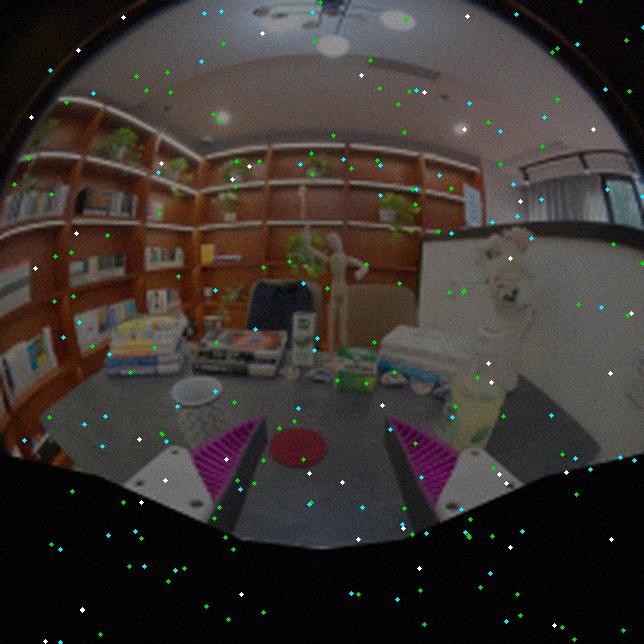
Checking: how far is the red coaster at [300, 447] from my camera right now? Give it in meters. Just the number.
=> 0.339
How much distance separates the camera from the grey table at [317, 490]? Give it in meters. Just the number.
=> 0.262
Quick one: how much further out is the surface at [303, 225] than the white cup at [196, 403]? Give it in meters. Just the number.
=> 2.207
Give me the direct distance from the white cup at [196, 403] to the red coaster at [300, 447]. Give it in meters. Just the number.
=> 0.162
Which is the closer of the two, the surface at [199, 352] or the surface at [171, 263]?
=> surface at [199, 352]
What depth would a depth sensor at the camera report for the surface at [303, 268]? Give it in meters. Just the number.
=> 2.503
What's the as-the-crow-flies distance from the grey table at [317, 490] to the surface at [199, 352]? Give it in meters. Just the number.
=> 0.463
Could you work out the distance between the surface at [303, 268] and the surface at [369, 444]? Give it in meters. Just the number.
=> 2.284
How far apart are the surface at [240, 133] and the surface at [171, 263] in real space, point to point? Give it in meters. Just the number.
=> 1.554
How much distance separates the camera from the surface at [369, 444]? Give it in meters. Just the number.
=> 0.352
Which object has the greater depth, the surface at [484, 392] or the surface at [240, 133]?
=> surface at [240, 133]
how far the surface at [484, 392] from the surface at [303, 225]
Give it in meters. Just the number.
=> 2.552
